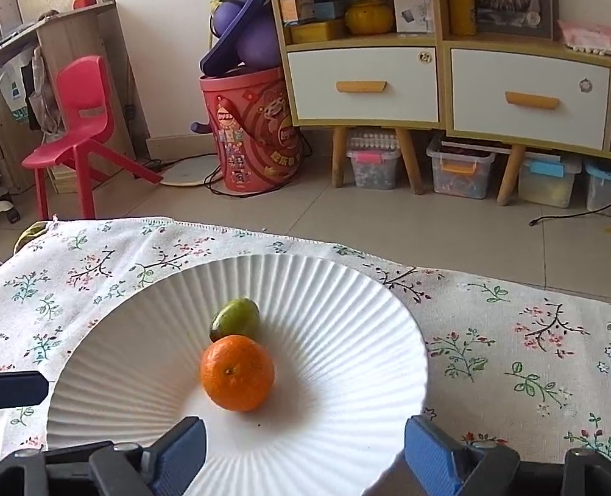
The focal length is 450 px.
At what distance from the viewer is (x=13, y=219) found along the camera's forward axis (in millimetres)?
1548

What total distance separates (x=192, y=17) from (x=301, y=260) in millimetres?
1400

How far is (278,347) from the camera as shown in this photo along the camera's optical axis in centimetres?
28.0

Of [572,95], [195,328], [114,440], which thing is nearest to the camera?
[114,440]

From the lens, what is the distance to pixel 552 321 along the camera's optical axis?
0.289 m

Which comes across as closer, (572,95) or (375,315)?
(375,315)

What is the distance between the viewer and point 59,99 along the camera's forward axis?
1.403m

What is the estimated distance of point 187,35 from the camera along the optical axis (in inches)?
56.49

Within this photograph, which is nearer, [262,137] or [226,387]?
[226,387]

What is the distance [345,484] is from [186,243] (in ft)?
1.006

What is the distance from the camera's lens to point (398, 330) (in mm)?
243

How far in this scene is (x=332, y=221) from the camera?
113.2 cm

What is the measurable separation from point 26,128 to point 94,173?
2.313 feet

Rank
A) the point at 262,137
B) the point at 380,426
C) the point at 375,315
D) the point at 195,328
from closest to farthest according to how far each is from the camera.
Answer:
the point at 380,426
the point at 375,315
the point at 195,328
the point at 262,137

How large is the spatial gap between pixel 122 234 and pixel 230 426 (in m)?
0.277

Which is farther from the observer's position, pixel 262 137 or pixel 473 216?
pixel 262 137

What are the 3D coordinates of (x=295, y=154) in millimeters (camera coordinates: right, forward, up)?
(-30, 1326, 279)

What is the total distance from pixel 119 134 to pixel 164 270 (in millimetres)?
1472

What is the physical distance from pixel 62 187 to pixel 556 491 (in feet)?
6.138

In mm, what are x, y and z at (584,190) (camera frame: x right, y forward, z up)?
(741, 1046, 182)

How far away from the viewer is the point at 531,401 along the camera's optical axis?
0.235 m

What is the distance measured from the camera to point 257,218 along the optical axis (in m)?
1.208

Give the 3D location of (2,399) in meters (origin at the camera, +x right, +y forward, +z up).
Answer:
(-0.144, 0.170, -0.066)
